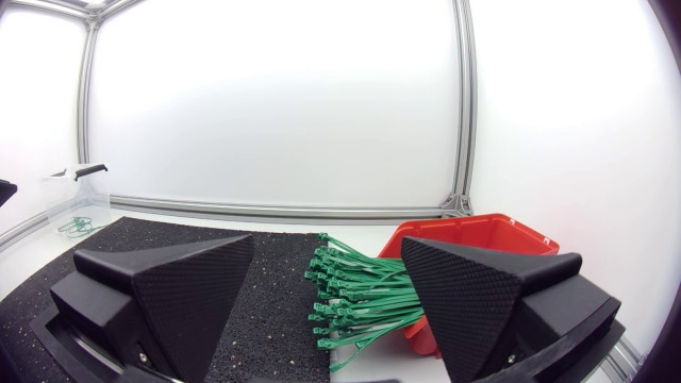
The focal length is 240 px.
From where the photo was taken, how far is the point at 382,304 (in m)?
0.208

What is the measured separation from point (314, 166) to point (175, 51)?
550 millimetres

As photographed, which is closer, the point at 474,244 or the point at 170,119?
the point at 474,244

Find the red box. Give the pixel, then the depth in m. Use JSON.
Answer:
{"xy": [480, 239], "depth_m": 0.322}

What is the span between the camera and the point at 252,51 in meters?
0.549

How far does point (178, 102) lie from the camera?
572 mm

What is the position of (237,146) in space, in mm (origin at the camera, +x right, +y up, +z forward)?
(-246, 88, 607)

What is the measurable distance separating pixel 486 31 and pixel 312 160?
1.917ft

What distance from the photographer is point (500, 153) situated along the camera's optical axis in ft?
1.512

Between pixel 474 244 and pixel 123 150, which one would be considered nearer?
pixel 474 244

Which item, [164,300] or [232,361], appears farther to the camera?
[232,361]

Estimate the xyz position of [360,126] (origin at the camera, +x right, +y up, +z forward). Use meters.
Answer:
(0.076, 0.137, 0.606)

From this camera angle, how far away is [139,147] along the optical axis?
1.957 ft

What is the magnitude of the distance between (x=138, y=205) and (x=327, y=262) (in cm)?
69.8

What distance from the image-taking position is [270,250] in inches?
17.45

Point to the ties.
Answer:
[356,293]

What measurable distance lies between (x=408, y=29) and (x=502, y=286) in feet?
2.252

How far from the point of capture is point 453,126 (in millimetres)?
605

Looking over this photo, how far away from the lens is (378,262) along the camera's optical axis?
0.281 meters
